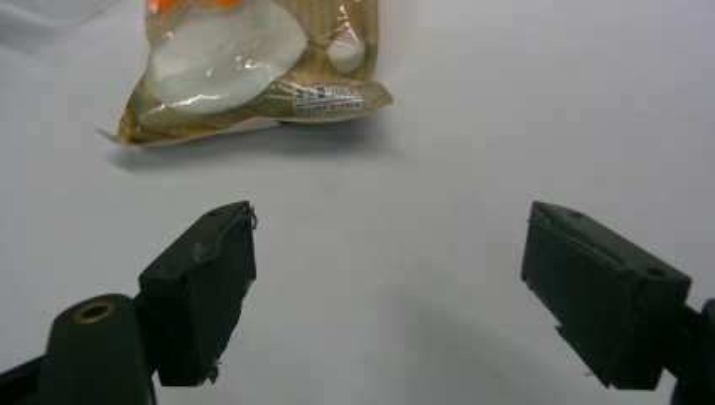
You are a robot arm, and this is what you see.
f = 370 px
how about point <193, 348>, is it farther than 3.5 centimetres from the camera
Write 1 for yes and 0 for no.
1
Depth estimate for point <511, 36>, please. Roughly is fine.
~23 centimetres
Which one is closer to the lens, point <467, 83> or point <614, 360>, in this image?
point <614, 360>
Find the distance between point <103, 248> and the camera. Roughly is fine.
~17 centimetres
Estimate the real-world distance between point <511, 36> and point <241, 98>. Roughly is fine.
~17 centimetres
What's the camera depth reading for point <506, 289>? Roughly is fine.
~14 centimetres
